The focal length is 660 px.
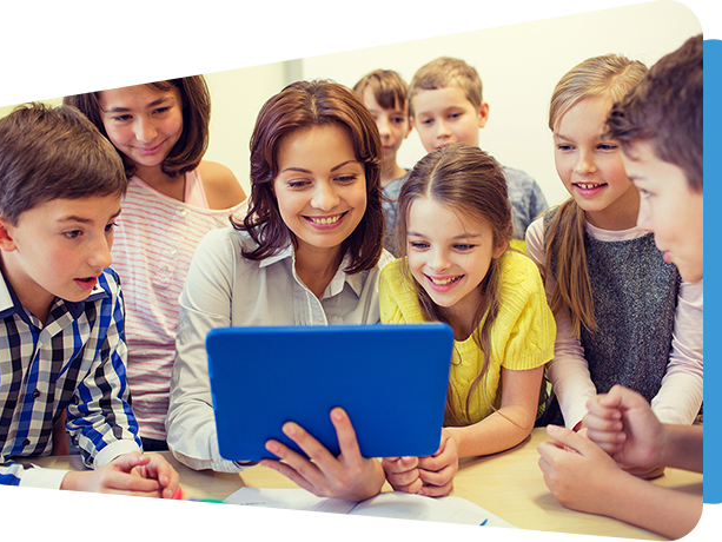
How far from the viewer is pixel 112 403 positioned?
1408 mm

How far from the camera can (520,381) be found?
1192mm

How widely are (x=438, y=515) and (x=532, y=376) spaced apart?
0.29 meters

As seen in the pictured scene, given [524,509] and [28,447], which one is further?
[28,447]

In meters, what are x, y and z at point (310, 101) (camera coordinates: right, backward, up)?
(-0.10, -1.24, 0.32)

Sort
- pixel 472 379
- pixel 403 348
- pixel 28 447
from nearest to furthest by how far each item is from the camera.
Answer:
pixel 403 348
pixel 472 379
pixel 28 447

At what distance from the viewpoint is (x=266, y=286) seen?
4.32 feet

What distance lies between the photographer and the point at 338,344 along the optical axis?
1.00 meters

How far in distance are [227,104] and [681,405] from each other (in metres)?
1.01

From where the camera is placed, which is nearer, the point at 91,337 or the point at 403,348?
the point at 403,348

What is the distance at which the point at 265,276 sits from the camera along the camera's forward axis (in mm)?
1317

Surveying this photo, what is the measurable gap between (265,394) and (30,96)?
1.04 m

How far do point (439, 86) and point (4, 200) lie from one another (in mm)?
908

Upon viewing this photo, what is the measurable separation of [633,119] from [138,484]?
1.11 metres

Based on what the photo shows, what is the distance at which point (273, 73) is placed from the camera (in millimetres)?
1321

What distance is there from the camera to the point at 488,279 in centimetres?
118

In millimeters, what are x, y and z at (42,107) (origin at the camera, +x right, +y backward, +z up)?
(-672, -1383, 345)

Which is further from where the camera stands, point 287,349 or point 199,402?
point 199,402

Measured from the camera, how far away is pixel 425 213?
1.16 metres

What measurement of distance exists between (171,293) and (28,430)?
442mm

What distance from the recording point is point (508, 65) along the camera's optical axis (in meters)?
1.17

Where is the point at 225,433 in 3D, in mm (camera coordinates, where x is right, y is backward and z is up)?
(-222, -1079, -266)

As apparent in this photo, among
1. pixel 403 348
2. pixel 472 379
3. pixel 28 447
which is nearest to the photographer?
pixel 403 348
